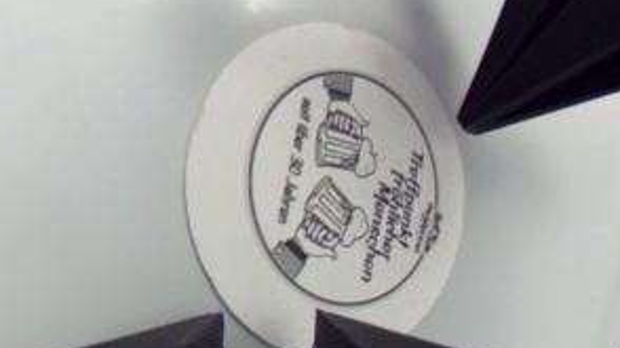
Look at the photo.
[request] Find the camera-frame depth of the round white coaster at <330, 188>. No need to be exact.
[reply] Looks like 5 inches.
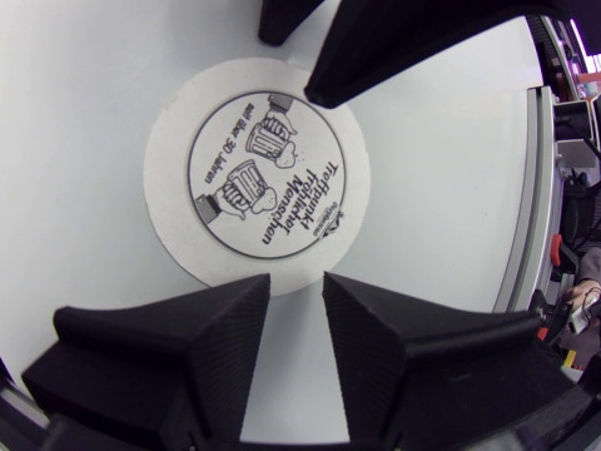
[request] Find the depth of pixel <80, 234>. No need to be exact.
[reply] Looks like 3 inches.
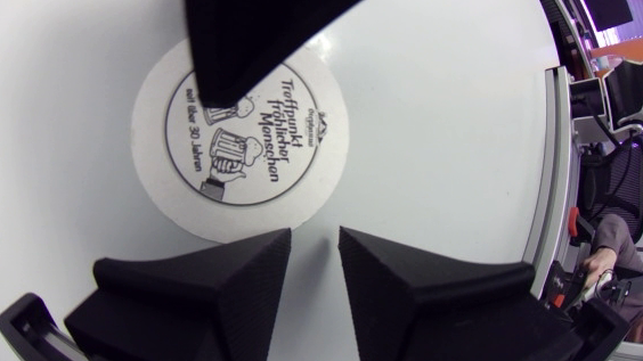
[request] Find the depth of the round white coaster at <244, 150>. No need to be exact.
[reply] Looks like 4 inches.
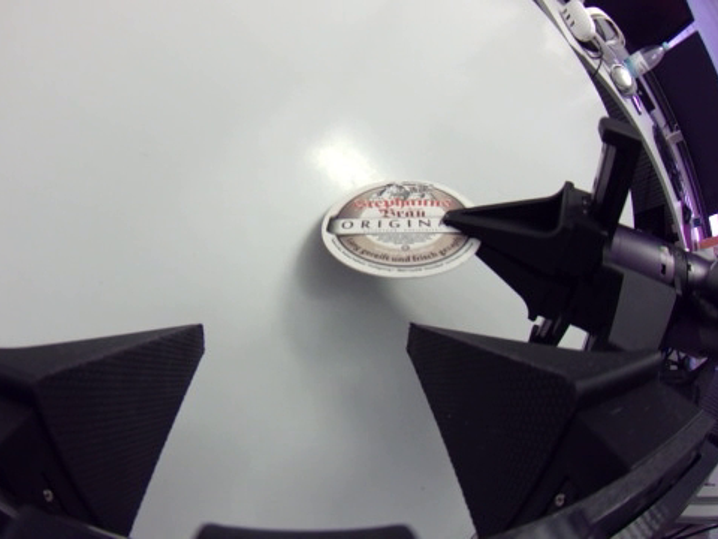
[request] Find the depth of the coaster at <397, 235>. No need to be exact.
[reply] Looks like 8 inches.
